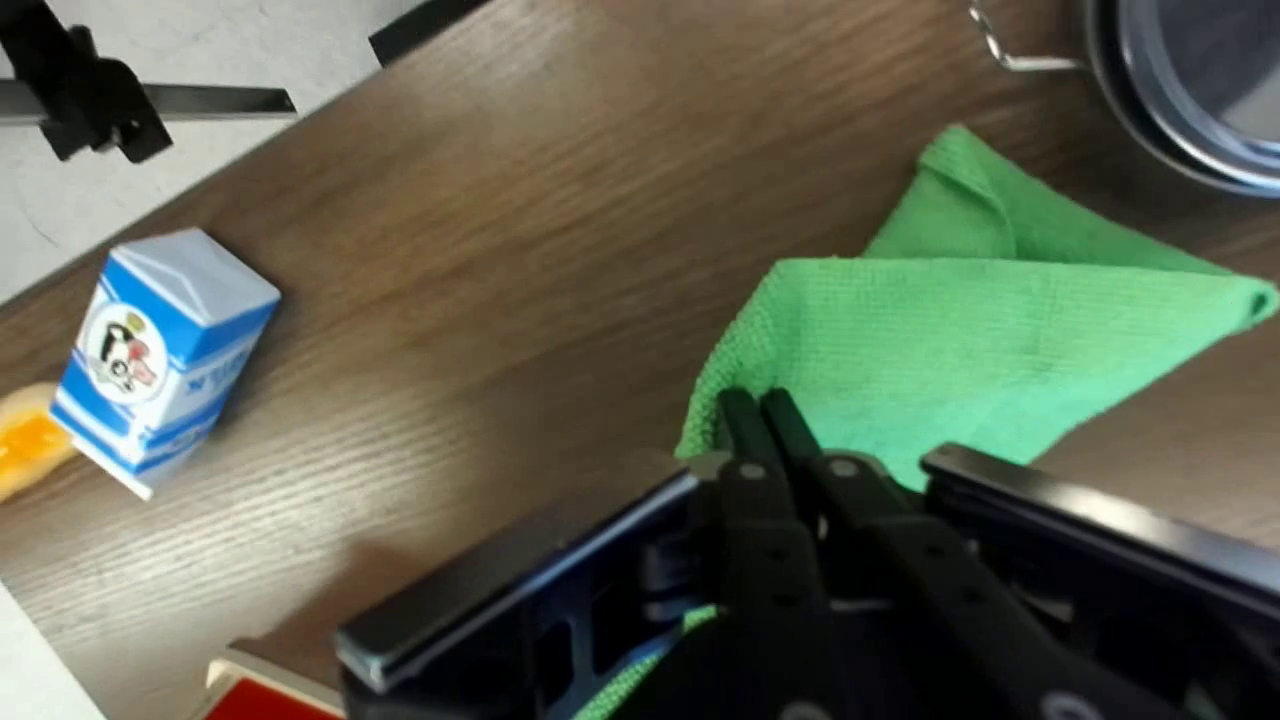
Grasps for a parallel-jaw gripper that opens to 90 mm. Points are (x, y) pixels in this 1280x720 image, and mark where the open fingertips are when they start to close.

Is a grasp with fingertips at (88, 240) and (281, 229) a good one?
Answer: No

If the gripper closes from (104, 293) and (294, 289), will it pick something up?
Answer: Yes

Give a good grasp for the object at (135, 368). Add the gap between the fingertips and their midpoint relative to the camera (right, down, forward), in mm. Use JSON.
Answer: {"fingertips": [[140, 194], [303, 357]], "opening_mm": 80, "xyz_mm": [-155, -32, 271]}

